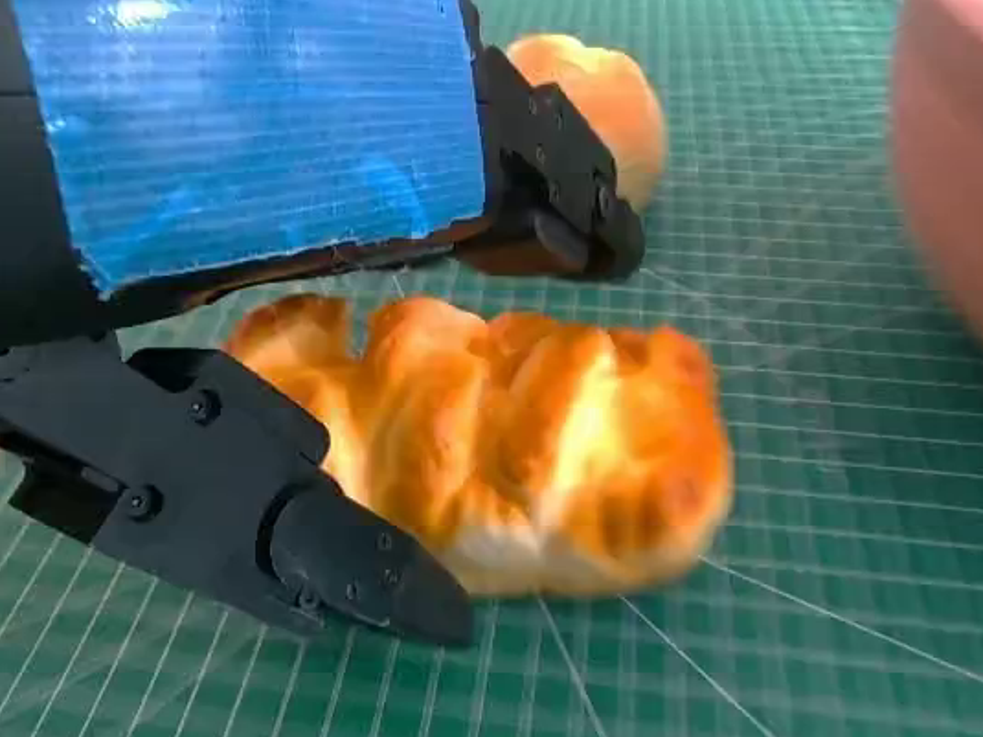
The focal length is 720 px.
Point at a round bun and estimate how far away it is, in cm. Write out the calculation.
Location: (614, 90)
Opposite edges: (551, 34), (662, 171)
Span in the image = √((662 - 551)² + (171 - 34)²) = 176 px
Real span ≈ 5.5 cm
Depth = focal length × real span / span in the image = 720 × 5.5 / 176 = 22.5 cm
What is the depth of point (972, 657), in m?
0.14
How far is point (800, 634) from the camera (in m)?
0.15
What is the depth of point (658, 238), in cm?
23.5
